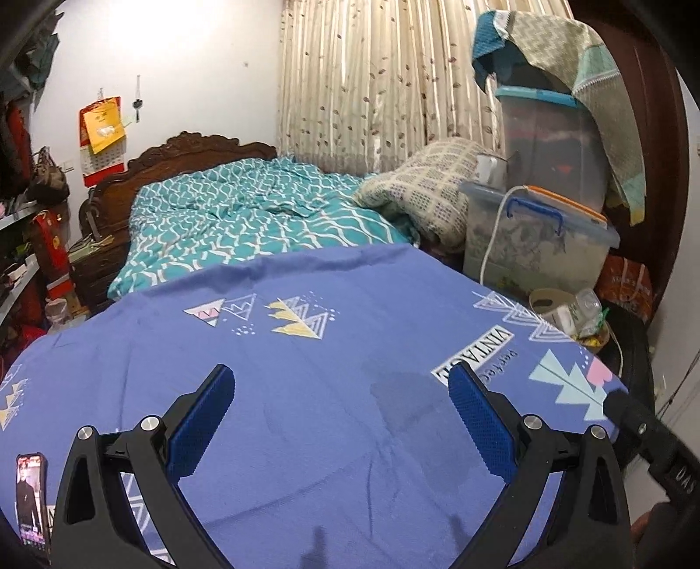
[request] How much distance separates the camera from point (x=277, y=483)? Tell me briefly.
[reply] About 7.4 inches.
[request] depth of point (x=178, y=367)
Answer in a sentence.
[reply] That's 12.2 inches.
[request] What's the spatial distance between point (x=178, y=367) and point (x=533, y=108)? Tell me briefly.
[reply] 36.1 inches or so.
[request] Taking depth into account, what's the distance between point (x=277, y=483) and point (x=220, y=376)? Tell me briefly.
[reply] Around 6.3 inches, point to point.
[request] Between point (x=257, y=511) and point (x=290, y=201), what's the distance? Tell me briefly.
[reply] Best guess: 46.3 inches.
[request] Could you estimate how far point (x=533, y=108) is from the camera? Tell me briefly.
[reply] Approximately 16.8 inches.
